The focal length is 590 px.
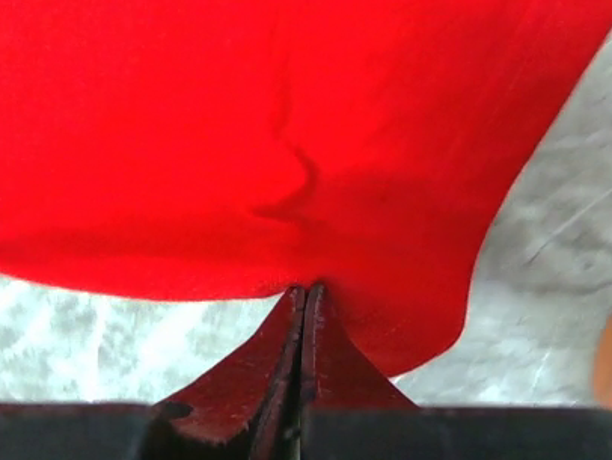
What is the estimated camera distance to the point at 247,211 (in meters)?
0.18

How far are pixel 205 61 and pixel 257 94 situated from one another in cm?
1.7

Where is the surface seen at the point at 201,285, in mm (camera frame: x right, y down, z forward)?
(-35, 18, 198)

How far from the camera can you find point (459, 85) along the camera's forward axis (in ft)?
0.56

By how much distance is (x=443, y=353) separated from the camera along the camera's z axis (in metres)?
0.22

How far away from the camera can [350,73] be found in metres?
0.17

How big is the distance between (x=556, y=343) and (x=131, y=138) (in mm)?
166

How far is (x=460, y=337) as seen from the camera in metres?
0.22

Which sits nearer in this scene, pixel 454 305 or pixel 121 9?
pixel 121 9

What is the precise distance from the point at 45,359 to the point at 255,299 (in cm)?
8.3

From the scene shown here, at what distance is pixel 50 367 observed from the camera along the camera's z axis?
22.4 cm

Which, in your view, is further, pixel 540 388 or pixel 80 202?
pixel 540 388

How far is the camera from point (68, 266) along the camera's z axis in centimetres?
20.0

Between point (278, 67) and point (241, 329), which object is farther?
point (241, 329)

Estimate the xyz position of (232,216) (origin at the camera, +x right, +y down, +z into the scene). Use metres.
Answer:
(-0.022, -0.004, 0.183)

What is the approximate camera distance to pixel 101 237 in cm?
18.9

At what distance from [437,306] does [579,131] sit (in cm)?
7.2

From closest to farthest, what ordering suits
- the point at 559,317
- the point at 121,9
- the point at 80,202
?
the point at 121,9 → the point at 80,202 → the point at 559,317

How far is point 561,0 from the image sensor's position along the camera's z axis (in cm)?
16.4

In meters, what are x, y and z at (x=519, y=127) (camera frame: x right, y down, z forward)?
(0.066, -0.032, 0.180)

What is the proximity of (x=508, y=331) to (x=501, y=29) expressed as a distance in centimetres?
10.9

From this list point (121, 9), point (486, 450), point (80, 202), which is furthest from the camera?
point (80, 202)

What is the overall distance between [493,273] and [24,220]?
6.15 inches
